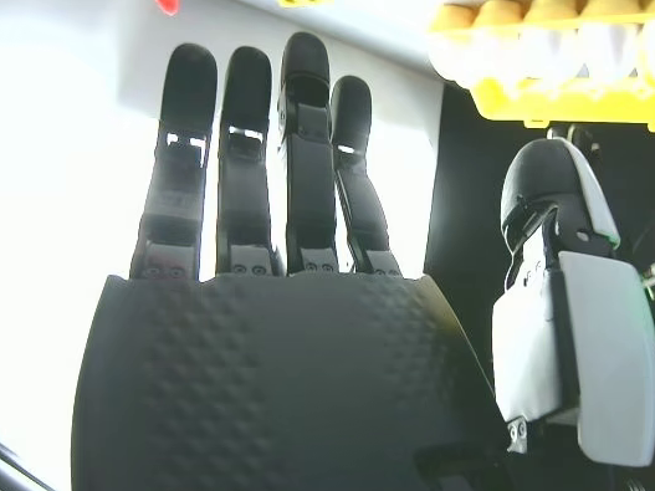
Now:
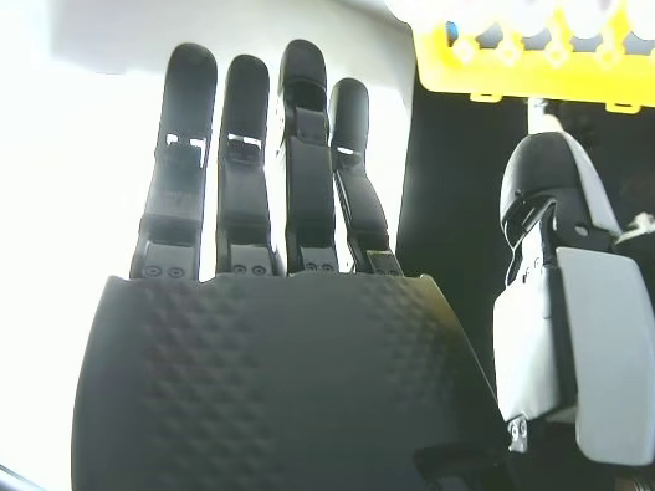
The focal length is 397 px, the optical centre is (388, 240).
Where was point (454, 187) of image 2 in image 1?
[480, 223]
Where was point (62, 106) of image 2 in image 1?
[125, 147]
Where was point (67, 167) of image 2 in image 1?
[125, 201]
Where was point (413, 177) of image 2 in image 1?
[439, 213]
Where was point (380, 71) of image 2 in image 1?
[409, 114]
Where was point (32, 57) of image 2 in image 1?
[103, 105]
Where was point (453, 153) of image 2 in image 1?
[478, 190]
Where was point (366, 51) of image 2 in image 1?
[395, 96]
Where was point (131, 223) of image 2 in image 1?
hidden
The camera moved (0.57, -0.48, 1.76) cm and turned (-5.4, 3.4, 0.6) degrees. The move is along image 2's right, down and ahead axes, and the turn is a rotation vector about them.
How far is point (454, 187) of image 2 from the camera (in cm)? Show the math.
Same point in image 1: (480, 223)
Lens distortion: small
With the camera's turn undone = (480, 223) rotated by (5.4, -3.4, -0.6) degrees = (456, 185)
Disparity in x = 456 - 454 = 2 px, too small to triangulate
Depth ~ 68.7 cm
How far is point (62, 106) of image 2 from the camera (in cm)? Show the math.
Same point in image 1: (125, 147)
Lens distortion: too large to triangulate
Depth ~ 32.9 cm
